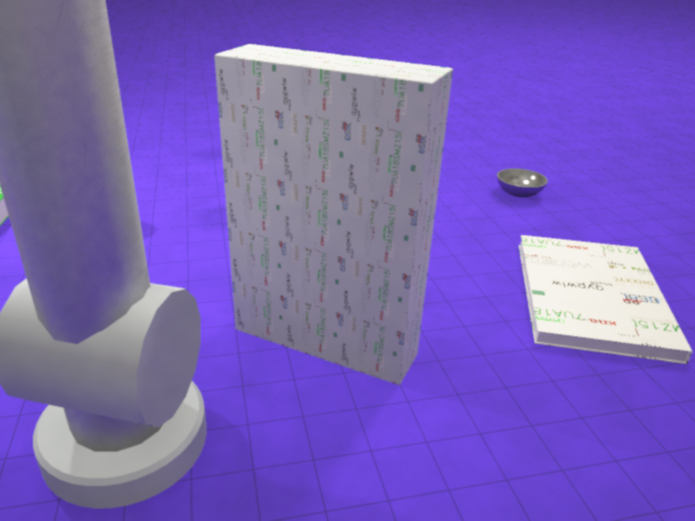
Question: I need the actual distance from the bowl at pixel <521, 180> to the box at pixel <331, 200>, not the on-screen one. (Unit: centimetres) Tell me briefly.
Answer: Somewhere around 62.8 cm.

Question: I need the actual distance from the surface at <116, 46> to the surface at <458, 411>, not the on-screen one. (Unit: centimetres) Tell me briefly.
Answer: Somewhere around 199.7 cm.

Question: I need the actual distance from the surface at <635, 304> to the surface at <136, 455>, not the on-screen one. (Unit: centimetres) Tell me briefly.
Answer: Somewhere around 58.6 cm.

